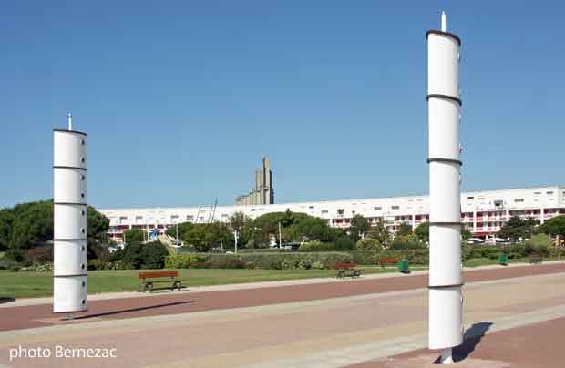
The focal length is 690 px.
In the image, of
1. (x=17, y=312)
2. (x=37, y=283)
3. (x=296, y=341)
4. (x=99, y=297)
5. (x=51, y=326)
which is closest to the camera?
(x=296, y=341)

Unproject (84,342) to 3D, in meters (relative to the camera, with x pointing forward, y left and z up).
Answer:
(13.32, 3.82, -3.07)

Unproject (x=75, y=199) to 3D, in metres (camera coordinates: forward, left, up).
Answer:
(17.14, 5.14, -0.40)

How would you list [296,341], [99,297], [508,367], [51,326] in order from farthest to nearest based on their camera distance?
[99,297] > [51,326] > [296,341] > [508,367]

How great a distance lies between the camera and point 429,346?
33.2 ft

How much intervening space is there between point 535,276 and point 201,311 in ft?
69.6

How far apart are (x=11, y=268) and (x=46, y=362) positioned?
1604 inches

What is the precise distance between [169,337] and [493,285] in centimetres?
1794

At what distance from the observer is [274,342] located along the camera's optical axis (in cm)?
1302

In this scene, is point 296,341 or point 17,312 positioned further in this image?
point 17,312

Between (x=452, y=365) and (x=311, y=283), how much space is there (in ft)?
68.9

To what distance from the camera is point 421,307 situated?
19.5 meters

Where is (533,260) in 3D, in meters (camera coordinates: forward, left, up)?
(53.03, -19.27, -5.84)

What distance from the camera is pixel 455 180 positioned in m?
10.4

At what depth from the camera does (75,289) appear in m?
17.2

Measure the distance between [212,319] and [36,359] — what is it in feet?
19.9

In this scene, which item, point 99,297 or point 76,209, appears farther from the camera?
point 99,297

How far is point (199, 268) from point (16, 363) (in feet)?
133

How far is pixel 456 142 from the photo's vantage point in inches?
410

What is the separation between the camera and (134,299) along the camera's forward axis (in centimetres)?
2338

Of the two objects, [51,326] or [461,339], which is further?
[51,326]

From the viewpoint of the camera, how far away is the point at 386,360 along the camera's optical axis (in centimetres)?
1095

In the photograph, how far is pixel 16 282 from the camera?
1271 inches
